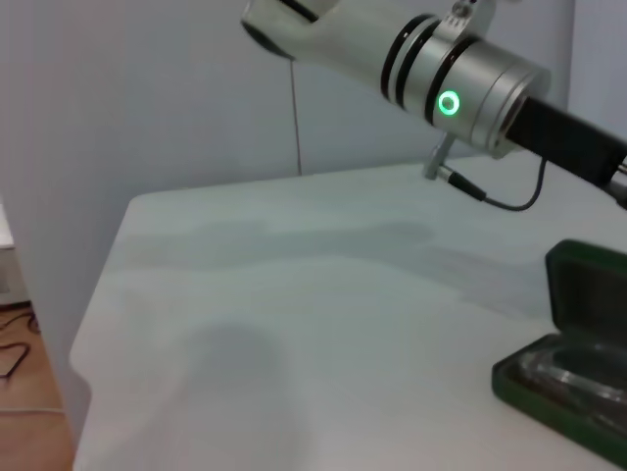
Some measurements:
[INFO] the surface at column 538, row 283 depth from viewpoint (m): 0.469
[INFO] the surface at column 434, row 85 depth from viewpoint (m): 0.359
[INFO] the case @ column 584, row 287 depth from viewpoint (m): 0.324
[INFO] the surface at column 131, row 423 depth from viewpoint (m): 0.346
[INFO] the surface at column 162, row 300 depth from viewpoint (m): 0.490
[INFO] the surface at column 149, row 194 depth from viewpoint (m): 0.767
